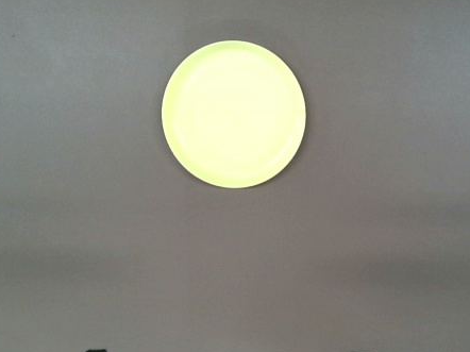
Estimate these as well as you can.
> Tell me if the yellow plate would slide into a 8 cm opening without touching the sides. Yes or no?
No
